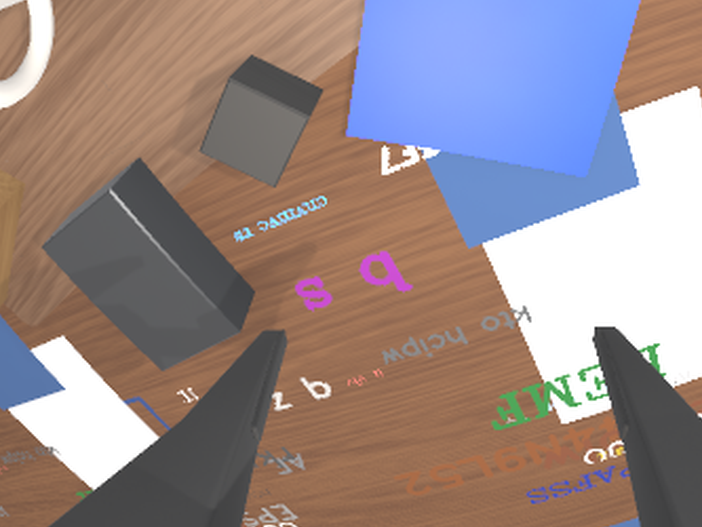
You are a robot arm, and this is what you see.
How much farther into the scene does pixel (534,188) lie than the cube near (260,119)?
4.0cm
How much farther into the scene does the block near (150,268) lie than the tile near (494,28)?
4.8cm
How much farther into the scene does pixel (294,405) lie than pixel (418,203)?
8.6cm
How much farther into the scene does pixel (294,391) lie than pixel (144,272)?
8.2cm
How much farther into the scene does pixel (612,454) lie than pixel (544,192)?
10.1cm
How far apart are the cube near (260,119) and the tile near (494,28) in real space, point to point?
9.5cm
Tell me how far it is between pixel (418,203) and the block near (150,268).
12.4cm
